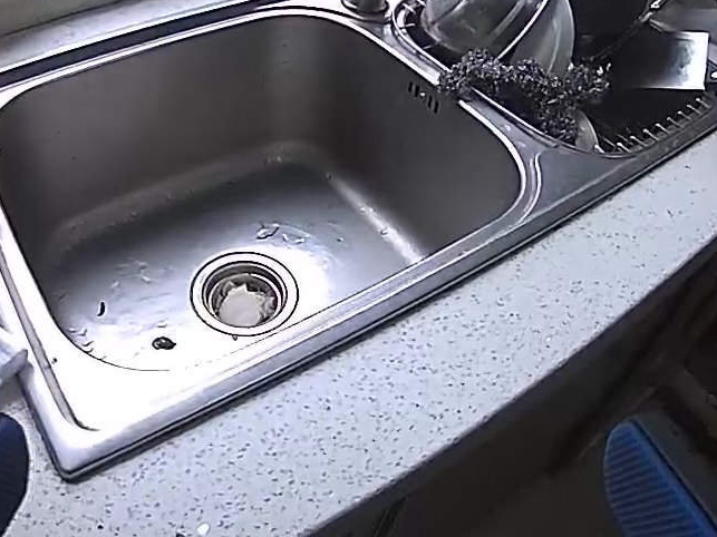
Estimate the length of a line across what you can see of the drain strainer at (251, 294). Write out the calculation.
Physical span: about 10.4 cm
Edges: (192, 294), (297, 294)
Span in pixels = 297 - 192 = 105 px
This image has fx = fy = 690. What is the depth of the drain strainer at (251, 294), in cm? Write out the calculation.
Depth = focal length * physical span / span in pixels = 690 * 10.4 / 105 = 68.3 cm
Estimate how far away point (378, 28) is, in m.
0.681
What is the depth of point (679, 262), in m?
0.466
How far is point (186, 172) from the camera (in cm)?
74.6
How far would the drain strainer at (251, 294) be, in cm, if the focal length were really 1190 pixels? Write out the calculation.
Depth = focal length * physical span / span in pixels = 1190 * 10.4 / 105 = 117.9 cm
